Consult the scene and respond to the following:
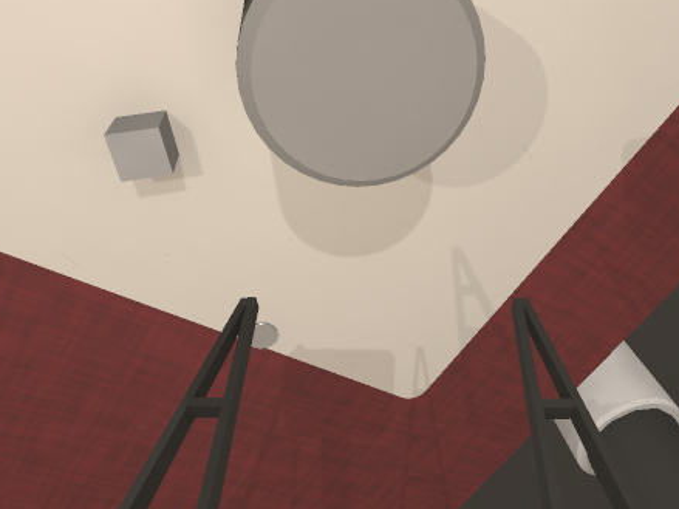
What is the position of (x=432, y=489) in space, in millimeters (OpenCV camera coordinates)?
(76, 189, 461)

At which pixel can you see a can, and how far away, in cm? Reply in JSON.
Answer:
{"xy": [356, 54], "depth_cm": 15.4}

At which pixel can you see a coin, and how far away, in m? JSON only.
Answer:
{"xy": [265, 334], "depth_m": 0.346}

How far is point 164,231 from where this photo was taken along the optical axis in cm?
30.2

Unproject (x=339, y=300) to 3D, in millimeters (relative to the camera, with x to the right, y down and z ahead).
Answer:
(1, 27, 342)

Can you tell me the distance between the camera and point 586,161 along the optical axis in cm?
30.8

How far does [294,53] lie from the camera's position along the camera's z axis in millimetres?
152

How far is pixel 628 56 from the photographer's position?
0.905 ft

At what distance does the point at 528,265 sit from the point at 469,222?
0.06 m

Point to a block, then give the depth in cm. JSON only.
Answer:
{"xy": [143, 146], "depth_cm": 25.2}

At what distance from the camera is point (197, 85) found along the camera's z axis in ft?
0.86

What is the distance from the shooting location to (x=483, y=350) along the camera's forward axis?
383 millimetres

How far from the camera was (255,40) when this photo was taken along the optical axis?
0.15 meters

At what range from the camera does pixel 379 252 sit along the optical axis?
1.070 feet

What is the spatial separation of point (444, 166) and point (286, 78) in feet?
0.53
